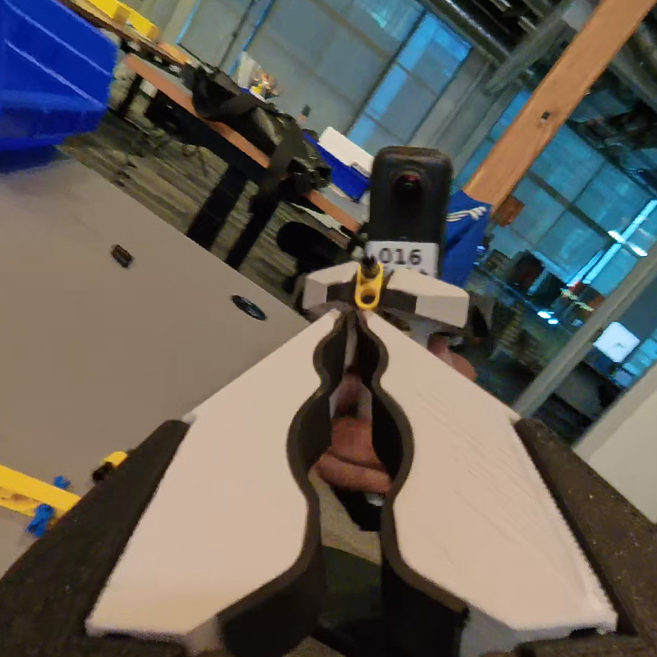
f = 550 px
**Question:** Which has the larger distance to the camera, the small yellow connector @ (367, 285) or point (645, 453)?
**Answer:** point (645, 453)

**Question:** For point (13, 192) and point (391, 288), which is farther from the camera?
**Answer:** point (13, 192)

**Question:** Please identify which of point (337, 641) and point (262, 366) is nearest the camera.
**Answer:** point (262, 366)

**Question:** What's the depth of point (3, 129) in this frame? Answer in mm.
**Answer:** 354 millimeters

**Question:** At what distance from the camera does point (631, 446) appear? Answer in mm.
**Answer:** 2667 millimeters

